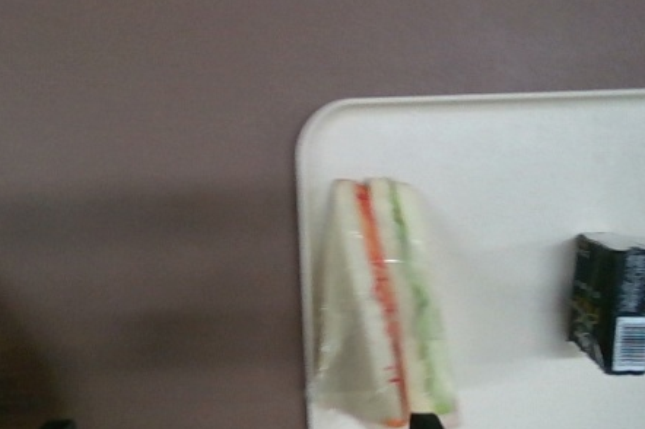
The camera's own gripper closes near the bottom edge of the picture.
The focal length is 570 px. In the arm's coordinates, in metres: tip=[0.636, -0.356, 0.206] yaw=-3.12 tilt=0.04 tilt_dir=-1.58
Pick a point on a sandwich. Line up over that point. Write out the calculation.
Sandwich: pixel (385, 305)
Where the gripper would land: (301, 276)
Offset right in the image ~ 0.047 m
Offset up in the image ~ -0.005 m
Image right, in the arm's axes = (cos(yaw), sin(yaw)) = (cos(-3.12), sin(-3.12)) = (-1.000, -0.022)
Image up, in the arm's axes = (-sin(yaw), cos(yaw)) = (0.022, -1.000)
Move = offset right * image right + offset up * image up = 0.047 * (-1.000, -0.022) + (-0.005) * (0.022, -1.000) = (-0.047, 0.004) m
Target = tip + move = (0.636, -0.356) + (-0.047, 0.004) = (0.589, -0.352) m
Distance to move = sqrt((-0.047)**2 + 0.004**2) = 0.047 m
Lined up before the move (within 0.02 m)? 0.047 >= 0.02, so no
